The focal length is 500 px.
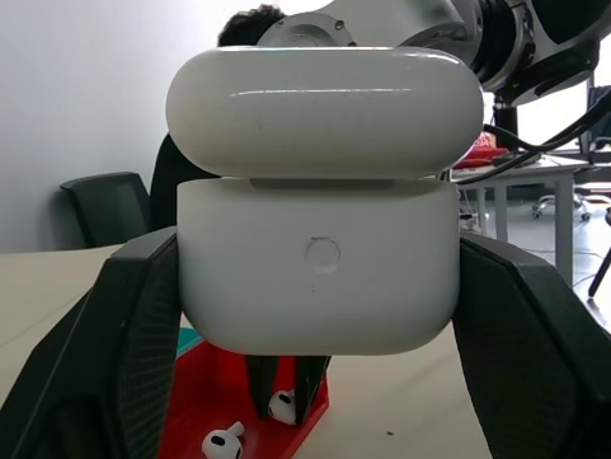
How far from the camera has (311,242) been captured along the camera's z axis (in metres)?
0.085

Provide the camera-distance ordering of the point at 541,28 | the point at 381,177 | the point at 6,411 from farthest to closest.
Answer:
1. the point at 541,28
2. the point at 381,177
3. the point at 6,411

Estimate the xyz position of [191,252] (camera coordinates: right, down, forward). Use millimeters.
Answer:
(-20, 4, 87)

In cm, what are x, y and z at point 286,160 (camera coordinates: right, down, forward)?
(-0.3, -1.1, 8.0)

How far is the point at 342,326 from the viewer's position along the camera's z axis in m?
0.086

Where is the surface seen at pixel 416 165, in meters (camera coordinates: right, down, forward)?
(0.017, -0.010, 0.081)

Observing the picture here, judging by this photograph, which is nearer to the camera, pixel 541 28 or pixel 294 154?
pixel 294 154

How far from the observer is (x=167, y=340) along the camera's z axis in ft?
0.270

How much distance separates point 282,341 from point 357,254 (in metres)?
0.020

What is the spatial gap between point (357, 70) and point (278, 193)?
0.079 ft

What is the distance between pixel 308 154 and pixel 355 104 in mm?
10

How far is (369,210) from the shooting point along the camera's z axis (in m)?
0.085

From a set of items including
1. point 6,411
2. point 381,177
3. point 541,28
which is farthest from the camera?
point 541,28

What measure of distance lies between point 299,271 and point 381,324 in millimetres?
17

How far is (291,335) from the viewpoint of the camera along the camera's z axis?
0.087m

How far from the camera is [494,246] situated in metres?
0.090

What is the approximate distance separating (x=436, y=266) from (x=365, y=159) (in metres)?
0.022

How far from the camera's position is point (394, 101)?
76mm

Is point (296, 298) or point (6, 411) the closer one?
point (6, 411)

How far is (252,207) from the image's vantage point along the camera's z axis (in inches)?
3.35

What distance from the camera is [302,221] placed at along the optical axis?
85 millimetres

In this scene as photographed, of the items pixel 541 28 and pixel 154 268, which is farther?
pixel 541 28
